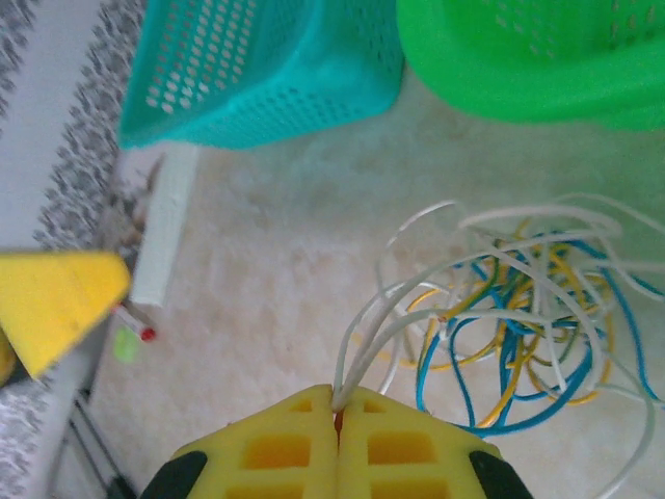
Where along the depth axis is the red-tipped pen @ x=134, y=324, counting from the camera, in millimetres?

471

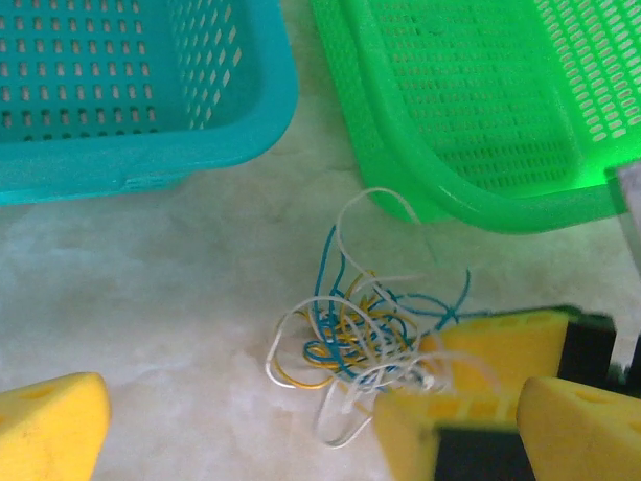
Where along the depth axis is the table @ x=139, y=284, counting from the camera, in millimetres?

210

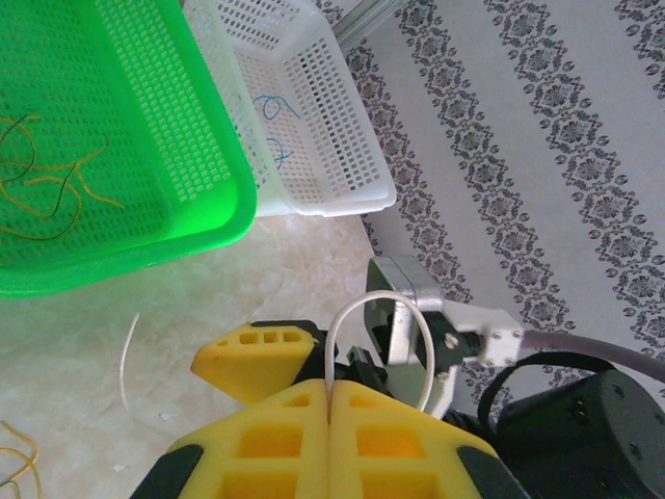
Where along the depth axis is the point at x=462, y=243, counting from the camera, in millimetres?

701

